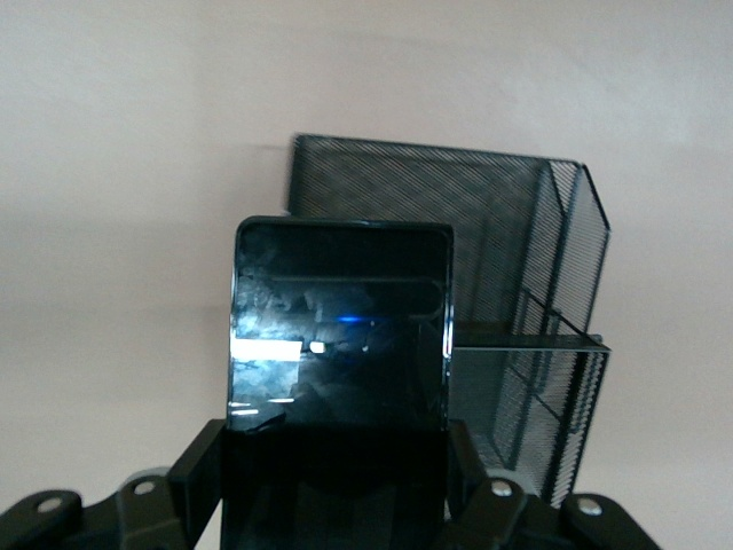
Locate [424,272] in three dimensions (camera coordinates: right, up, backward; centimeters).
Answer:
(1.8, 0.2, -14.6)

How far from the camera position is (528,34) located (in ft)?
1.317

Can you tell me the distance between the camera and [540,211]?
0.439m

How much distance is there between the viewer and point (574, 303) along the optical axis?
37.6 centimetres

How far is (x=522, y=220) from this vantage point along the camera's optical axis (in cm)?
45.1

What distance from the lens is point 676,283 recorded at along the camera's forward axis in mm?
500

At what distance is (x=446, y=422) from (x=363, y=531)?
0.045 meters

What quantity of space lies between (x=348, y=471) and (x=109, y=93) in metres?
0.379

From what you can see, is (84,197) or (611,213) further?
(611,213)

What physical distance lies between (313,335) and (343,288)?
0.71 inches

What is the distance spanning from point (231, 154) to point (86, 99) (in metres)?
0.124

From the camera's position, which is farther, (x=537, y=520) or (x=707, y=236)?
(x=707, y=236)

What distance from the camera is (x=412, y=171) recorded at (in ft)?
1.384

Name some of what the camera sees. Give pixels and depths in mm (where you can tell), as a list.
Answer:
- black mesh organizer [503, 264]
- dark-screened phone [340, 327]: 145 mm

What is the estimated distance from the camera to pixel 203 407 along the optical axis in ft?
1.529

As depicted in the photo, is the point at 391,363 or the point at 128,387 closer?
the point at 391,363

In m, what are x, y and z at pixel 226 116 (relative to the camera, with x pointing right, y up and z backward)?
(-0.126, 0.141, -0.387)

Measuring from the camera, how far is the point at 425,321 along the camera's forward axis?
0.146 meters
